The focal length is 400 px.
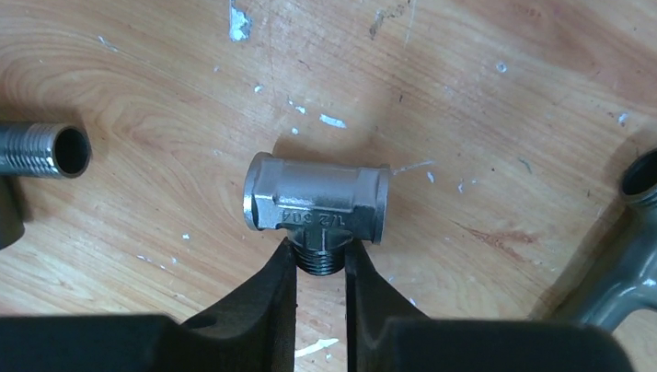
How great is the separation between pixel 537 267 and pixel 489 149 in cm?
5.0

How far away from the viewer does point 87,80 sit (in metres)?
0.14

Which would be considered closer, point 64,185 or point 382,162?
point 382,162

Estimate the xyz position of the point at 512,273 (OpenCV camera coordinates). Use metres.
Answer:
(0.068, 0.032, 0.143)

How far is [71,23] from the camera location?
13.3 centimetres

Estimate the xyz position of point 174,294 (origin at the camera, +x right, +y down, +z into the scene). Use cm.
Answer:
(-6.9, 4.8, 17.6)

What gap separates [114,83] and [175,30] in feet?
0.10

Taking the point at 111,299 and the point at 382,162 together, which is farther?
the point at 111,299

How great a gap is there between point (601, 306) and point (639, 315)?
0.111ft

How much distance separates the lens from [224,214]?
154 mm

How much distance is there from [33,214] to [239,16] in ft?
0.41

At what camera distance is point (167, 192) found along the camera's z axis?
15.4 centimetres

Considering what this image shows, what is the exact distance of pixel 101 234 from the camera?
16.9cm

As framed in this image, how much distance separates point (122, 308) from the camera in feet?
0.61

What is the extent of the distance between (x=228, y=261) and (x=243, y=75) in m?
0.07

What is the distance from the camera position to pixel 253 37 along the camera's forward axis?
125 millimetres

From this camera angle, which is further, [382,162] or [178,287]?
[178,287]

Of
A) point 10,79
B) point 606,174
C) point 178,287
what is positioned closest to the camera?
point 606,174

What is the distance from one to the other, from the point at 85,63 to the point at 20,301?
0.437 ft

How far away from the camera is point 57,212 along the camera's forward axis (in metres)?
0.17

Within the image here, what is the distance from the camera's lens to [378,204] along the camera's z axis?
0.12 m

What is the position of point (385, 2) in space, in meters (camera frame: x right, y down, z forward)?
(0.016, -0.053, 0.114)

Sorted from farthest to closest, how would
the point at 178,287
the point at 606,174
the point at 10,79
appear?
1. the point at 178,287
2. the point at 10,79
3. the point at 606,174
